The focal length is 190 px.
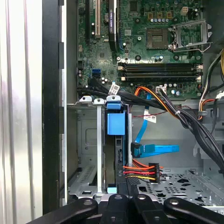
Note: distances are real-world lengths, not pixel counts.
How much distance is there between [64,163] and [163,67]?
9.94 inches

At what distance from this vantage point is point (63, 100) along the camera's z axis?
0.717 ft

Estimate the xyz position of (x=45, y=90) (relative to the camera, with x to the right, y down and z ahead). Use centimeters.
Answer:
(-7.7, -2.5, 21.3)

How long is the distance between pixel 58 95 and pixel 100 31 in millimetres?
213

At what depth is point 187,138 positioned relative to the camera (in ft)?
1.23

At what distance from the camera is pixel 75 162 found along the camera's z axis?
347 mm

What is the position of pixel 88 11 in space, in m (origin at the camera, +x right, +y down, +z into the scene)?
(-0.045, -0.199, 0.366)

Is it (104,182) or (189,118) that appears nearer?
(104,182)

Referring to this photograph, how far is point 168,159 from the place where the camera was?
37.5cm

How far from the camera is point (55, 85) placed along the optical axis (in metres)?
0.21

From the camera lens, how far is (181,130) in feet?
1.24

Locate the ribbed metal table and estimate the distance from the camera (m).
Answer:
(13, 140), 0.395 m

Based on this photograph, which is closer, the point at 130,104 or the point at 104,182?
the point at 104,182

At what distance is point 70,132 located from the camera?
331mm

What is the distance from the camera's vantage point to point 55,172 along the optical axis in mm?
210

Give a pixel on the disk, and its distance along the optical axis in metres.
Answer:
[119,154], 0.229 metres

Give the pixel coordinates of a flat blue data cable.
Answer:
(155, 149)

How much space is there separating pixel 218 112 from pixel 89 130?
24.0 cm

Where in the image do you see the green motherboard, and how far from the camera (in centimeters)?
(153, 51), 36.6 centimeters

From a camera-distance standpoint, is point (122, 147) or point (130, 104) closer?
point (122, 147)

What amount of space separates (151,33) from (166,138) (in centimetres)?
21.2
